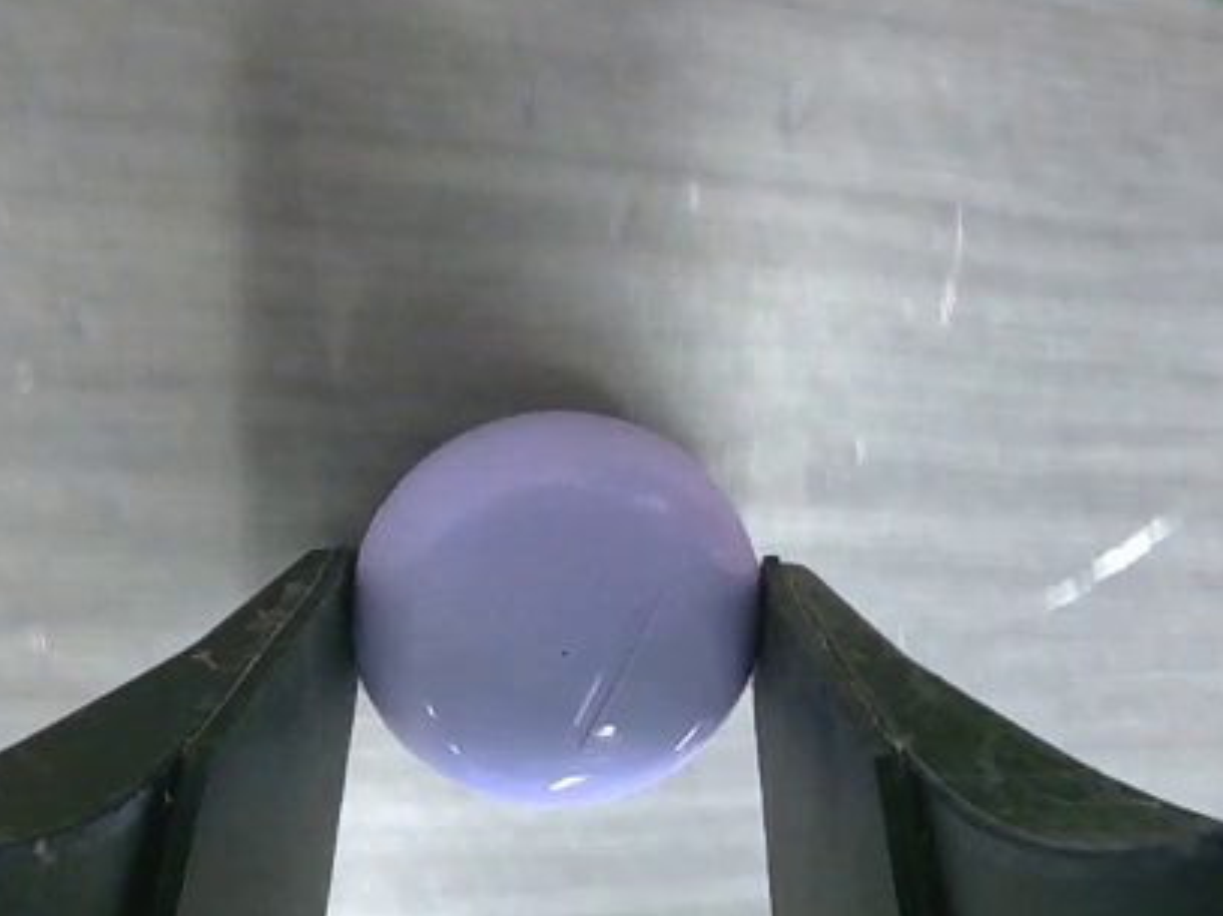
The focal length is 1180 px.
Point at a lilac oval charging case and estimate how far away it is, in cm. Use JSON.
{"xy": [557, 593], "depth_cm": 13.0}
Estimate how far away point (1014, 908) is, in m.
0.06
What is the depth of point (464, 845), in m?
0.17
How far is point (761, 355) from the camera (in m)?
0.15
